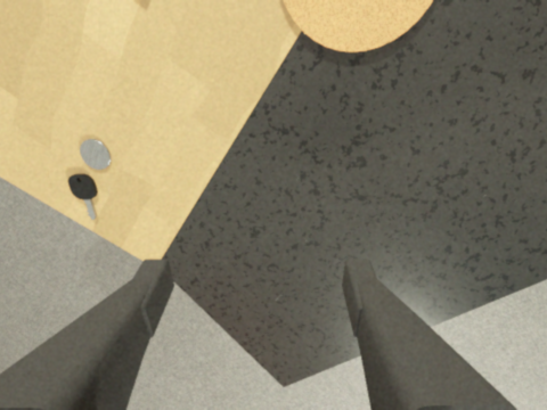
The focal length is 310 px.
What is the distance between the camera and the coin at (95, 154)?
Options: 23.4 centimetres | 47.9 centimetres
Answer:
23.4 centimetres
Could you estimate how far pixel (225, 146) is from the camera?
Options: 52.6 centimetres | 21.9 centimetres | 33.9 centimetres | 81.6 centimetres
Answer:
21.9 centimetres
What's the camera's distance to the key at (84, 190)?
Options: 24.7 centimetres | 11.8 centimetres
Answer:
24.7 centimetres
